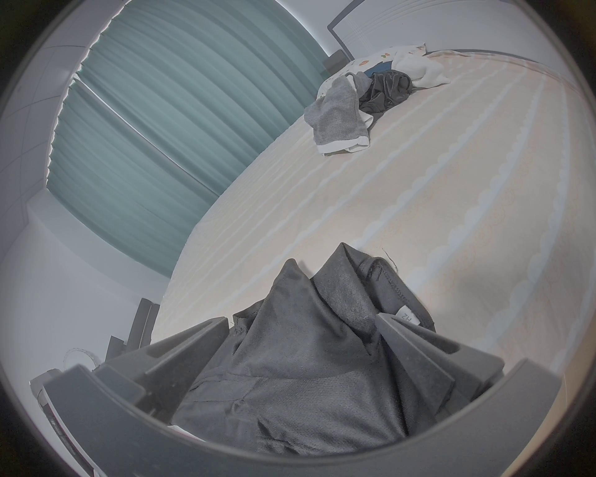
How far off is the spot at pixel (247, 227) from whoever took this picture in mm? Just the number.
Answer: 432
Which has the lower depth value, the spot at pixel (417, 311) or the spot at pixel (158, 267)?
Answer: spot at pixel (417, 311)
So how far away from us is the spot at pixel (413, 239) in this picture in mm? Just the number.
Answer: 142
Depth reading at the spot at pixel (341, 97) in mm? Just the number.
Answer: 273
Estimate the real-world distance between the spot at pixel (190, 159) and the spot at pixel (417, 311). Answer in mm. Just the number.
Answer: 1765
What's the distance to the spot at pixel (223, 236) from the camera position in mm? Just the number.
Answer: 535
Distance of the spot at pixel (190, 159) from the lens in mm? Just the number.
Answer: 1236
